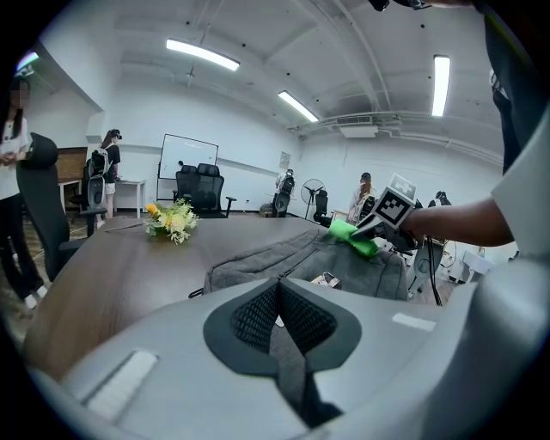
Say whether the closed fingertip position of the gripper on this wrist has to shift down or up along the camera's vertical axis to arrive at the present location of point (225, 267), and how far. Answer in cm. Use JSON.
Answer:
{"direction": "down", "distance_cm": 3.4}

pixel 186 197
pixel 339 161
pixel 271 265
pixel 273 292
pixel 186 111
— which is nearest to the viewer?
pixel 273 292

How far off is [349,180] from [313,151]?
166.6 cm

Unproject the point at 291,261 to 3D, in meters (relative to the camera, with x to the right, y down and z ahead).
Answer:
(0.034, 0.109, 0.296)

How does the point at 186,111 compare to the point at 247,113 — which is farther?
the point at 247,113

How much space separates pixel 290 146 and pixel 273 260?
464.4 centimetres

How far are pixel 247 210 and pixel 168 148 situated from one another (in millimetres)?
2581

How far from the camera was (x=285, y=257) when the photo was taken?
306 millimetres

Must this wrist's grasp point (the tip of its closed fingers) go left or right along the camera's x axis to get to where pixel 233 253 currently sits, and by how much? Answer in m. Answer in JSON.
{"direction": "left", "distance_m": 0.137}

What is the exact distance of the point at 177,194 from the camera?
199.9 centimetres

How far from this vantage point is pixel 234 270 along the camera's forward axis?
202mm

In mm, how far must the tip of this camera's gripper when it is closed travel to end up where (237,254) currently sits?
173

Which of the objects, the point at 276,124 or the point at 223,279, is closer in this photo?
the point at 223,279

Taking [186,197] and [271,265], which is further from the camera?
[186,197]

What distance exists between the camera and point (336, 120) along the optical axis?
268.0cm

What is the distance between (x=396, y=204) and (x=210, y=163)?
3157 mm

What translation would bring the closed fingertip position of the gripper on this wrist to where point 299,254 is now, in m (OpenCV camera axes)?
(0.049, 0.049, 0.218)

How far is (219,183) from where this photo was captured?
5.946 ft

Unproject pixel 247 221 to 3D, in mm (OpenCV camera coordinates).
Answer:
(-166, 30, 697)

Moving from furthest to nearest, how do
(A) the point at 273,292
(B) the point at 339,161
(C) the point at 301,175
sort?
1. (C) the point at 301,175
2. (B) the point at 339,161
3. (A) the point at 273,292

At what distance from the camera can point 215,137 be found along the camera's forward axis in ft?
8.517

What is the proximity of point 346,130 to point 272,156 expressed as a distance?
2236 mm

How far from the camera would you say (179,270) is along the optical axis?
0.778ft

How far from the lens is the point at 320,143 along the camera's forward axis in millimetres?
3923

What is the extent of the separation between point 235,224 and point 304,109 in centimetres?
294.3

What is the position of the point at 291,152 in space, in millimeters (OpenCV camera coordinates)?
(499, -2217, 4263)

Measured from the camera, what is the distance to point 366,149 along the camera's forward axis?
291.4 centimetres
